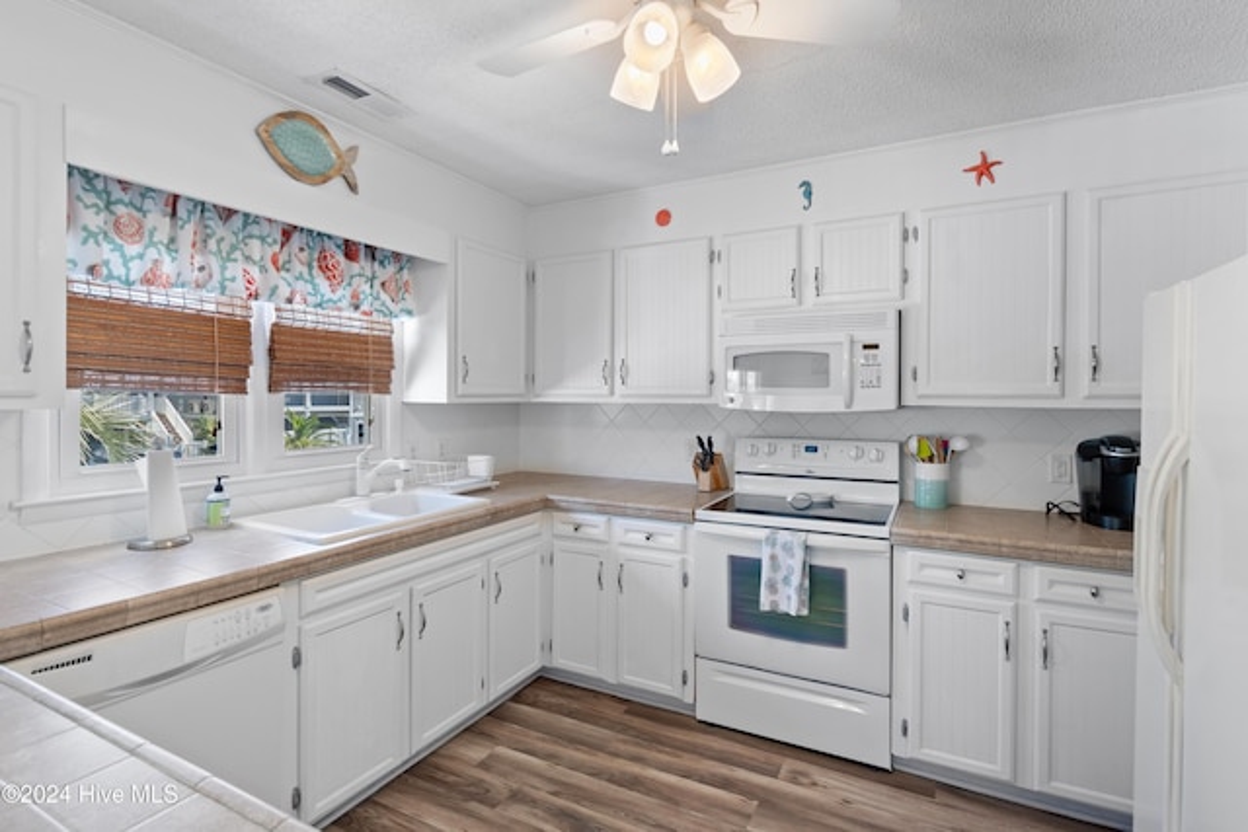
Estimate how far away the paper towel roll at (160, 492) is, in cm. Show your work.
Edge pixels: (155, 449), (166, 546)
Actual size ≈ 29.6 cm
Size in pixels = √((166 - 155)² + (546 - 449)²) = 98 px
Focal length ≈ 630 px
Distance from the camera = focal length × actual size / size in pixels = 630 × 29.6 / 98 = 190.3 cm
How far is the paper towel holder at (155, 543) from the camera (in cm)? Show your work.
Edge pixels: (126, 546), (192, 539)
Actual size ≈ 19.7 cm
Size in pixels = √((192 - 126)² + (546 - 539)²) = 66 px
Distance from the camera = focal length × actual size / size in pixels = 630 × 19.7 / 66 = 188.0 cm
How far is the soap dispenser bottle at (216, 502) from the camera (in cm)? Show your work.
Edge pixels: (218, 476), (218, 528)
Actual size ≈ 17.9 cm
Size in pixels = 528 - 476 = 52 px
Distance from the camera = focal length × actual size / size in pixels = 630 × 17.9 / 52 = 216.9 cm
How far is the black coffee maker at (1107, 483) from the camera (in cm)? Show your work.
Edge pixels: (1108, 435), (1108, 529)
Actual size ≈ 33.0 cm
Size in pixels = 529 - 435 = 94 px
Distance from the camera = focal length × actual size / size in pixels = 630 × 33.0 / 94 = 221.2 cm
